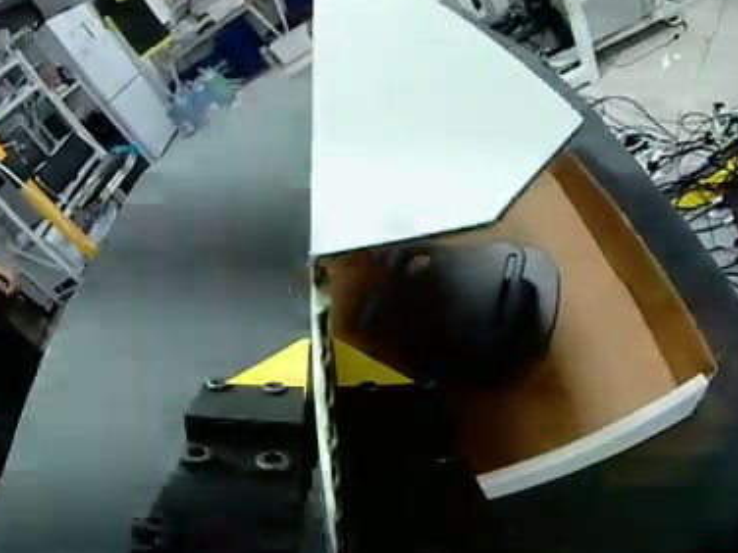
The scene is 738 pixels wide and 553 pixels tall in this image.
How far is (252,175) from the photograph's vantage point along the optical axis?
0.448m

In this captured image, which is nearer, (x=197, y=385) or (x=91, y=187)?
(x=197, y=385)

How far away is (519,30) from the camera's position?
162.0 cm

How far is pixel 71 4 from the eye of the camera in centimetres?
303.9

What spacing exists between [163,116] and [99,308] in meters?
4.265

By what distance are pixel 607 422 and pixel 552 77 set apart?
275 millimetres

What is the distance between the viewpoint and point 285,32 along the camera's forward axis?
3.739 meters

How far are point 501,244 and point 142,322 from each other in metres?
0.344

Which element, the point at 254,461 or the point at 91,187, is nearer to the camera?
the point at 254,461

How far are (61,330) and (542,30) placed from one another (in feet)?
6.611

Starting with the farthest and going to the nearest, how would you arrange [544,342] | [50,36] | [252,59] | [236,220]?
[252,59] → [50,36] → [236,220] → [544,342]

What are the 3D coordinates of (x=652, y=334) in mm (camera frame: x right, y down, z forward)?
(122, 31, 149)

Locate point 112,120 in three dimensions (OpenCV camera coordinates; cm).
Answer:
(-243.9, -140.5, 319.5)

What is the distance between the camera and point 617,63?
134.2cm

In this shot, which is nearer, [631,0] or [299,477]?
[299,477]

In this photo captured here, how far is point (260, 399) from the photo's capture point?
8.3 cm

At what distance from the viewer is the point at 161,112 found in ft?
12.607

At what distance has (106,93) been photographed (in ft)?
10.173

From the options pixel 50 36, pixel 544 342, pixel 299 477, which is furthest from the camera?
pixel 50 36

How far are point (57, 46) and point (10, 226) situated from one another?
185.3 cm

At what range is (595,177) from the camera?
0.220 m

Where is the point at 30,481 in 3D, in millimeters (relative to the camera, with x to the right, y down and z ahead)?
(-336, 244, 289)
